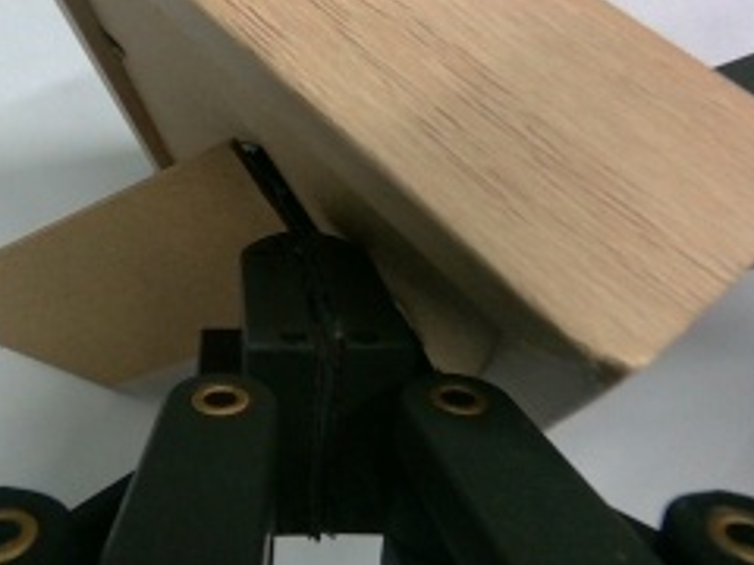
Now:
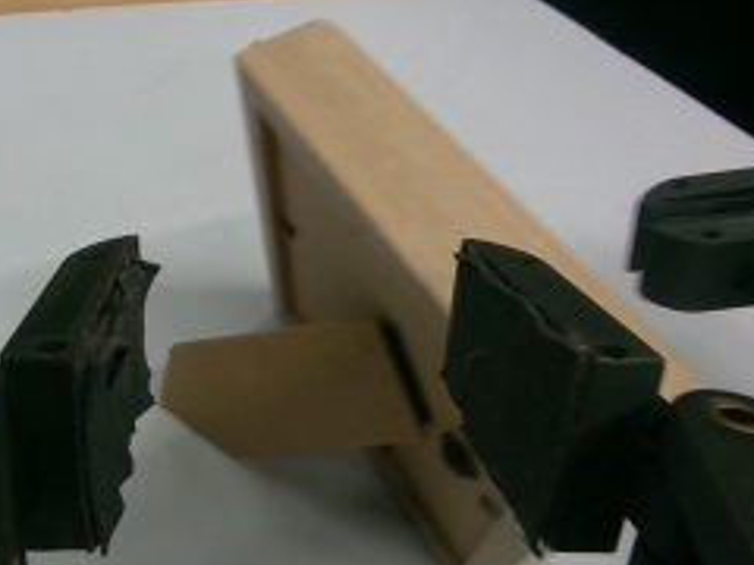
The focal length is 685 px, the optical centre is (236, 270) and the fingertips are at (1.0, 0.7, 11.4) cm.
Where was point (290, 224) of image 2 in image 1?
[113, 38]
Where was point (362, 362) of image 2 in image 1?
[231, 214]
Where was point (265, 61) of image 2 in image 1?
out of view
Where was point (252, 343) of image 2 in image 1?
[76, 229]
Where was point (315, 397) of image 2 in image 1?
[182, 280]
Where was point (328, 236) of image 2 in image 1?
[161, 45]
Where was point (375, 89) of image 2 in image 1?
out of view
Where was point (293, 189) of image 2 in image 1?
out of view
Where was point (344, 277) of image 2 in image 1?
[193, 93]
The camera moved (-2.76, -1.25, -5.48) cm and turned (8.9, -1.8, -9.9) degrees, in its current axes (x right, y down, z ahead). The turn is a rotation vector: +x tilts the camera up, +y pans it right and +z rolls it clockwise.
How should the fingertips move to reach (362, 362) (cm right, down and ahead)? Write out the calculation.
Match in image 1: (231, 214)
Lens distortion: small
Without the rotation = (231, 214) rotated by (-8.9, 1.8, 9.9) degrees = (253, 322)
Parallax in x = 253 - 362 = -109 px
Pixels from centre = 253 - 236 = 17 px
Depth = (focal length * move right - pixels from centre * move ahead) / parallax = (685 * (-2.76) - 17 * (-5.48)) / (-109) = (-1890.6 - (-93.16)) / (-109) = -1797.44 / (-109) = 16.5 cm
Right of the camera = (x - centre x) * depth / focal length = (362 - 236) * 16.5 / 685 = 3.0 cm
Down from the camera = (y - centre y) * depth / focal length = (362 - 270) * 16.5 / 685 = 2.2 cm
From the fingertips = (right, down, depth) - fingertips = (3.0, 2.2, 16.5) - (1.0, 0.7, 11.4) = (2.0, 1.5, 5.1) cm
If I closed now, would that point be between the fingertips? no
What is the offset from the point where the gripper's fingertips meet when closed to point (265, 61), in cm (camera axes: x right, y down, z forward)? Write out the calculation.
Match in image 1: out of view, so can't triangulate
Estimated depth ≈ 16.3 cm
Right of the camera = (x - centre x) * depth / focal length = (265 - 236) * 16.3 / 685 = 0.7 cm
Down from the camera = (y - centre y) * depth / focal length = (61 - 270) * 16.3 / 685 = -5.0 cm
From the fingertips = (right, down, depth) - fingertips = (0.7, -5.0, 16.3) - (1.0, 0.7, 11.4) = (-0.3, -5.7, 4.9) cm
If I closed now, would that point be between the fingertips? no
